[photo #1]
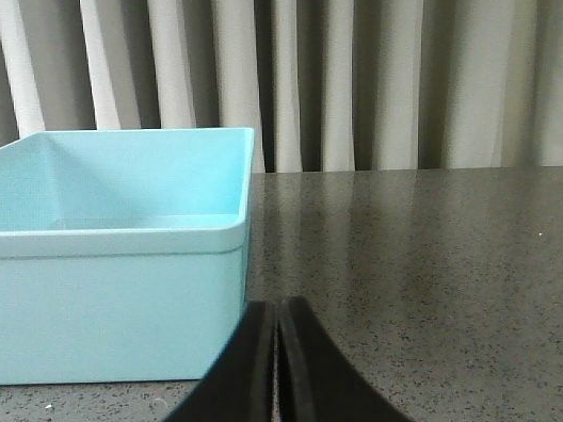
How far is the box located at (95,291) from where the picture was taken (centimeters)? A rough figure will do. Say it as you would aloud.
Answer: Twenty-nine centimetres
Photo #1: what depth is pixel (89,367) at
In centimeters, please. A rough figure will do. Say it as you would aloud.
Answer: Thirty-one centimetres
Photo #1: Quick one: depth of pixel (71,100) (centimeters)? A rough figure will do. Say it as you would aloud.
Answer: Seventy-nine centimetres
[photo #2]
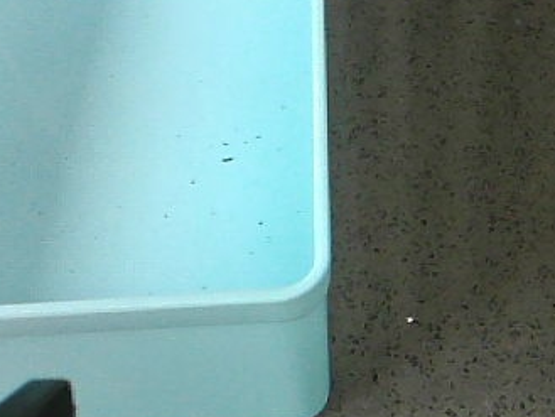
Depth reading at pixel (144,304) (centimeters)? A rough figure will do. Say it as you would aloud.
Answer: Twenty-four centimetres
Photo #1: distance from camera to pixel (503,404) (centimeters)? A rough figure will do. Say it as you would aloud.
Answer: Thirty centimetres
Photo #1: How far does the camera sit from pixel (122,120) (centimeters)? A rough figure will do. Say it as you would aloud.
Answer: Seventy-seven centimetres
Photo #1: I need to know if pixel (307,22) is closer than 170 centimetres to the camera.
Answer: Yes
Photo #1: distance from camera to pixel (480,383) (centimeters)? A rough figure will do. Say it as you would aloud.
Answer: Thirty-one centimetres
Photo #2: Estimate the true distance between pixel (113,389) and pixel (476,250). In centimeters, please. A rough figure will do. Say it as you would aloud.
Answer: Sixteen centimetres
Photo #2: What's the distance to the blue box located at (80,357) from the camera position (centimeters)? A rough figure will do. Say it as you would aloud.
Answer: Twenty-six centimetres
